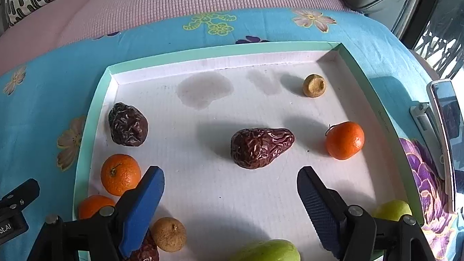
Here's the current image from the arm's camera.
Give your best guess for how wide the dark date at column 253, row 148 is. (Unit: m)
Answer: Approximately 0.030 meters.
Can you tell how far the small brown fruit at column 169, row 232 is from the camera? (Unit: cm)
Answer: The depth is 12.4 centimeters.
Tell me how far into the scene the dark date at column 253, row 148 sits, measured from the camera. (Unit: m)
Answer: Depth: 0.151 meters.
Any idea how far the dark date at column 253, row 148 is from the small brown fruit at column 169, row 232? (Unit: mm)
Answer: Roughly 87 millimeters in a straight line.
